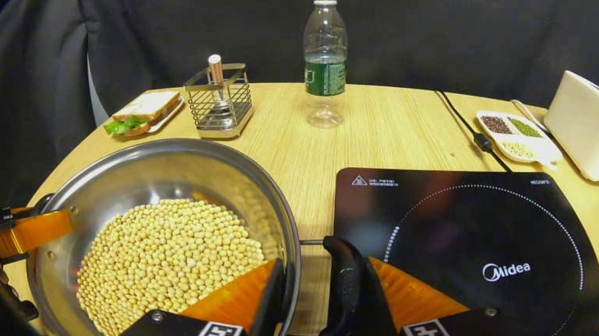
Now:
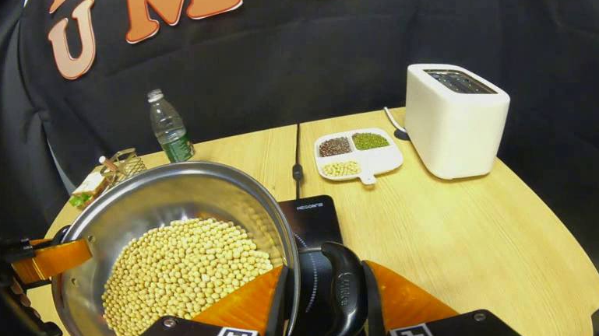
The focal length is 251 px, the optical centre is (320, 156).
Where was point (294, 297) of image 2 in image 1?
on the gripper
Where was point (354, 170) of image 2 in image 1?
[528, 154]
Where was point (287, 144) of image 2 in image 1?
[437, 110]
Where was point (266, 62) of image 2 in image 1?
[417, 19]
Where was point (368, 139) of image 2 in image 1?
[522, 126]
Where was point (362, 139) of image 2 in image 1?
[518, 125]
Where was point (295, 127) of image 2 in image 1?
[435, 94]
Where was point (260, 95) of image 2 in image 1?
[398, 51]
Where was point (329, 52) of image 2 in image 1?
[477, 31]
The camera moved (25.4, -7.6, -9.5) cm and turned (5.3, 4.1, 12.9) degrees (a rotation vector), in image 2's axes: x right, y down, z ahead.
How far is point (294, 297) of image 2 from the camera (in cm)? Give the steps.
Match in image 1: it moves with the camera, so can't triangulate
Estimated depth ≈ 11.0 cm
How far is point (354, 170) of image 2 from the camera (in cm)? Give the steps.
Match in image 1: (528, 154)
Lens distortion: too large to triangulate
Estimated depth ≈ 42.5 cm
